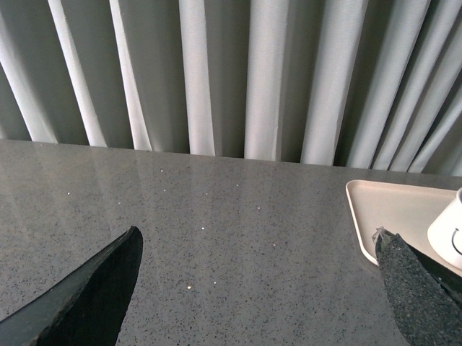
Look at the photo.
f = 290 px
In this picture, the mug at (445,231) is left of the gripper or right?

right

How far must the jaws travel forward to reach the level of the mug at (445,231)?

23.4 cm

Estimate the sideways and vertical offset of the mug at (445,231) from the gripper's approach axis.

29.6 cm to the right, 19.9 cm down

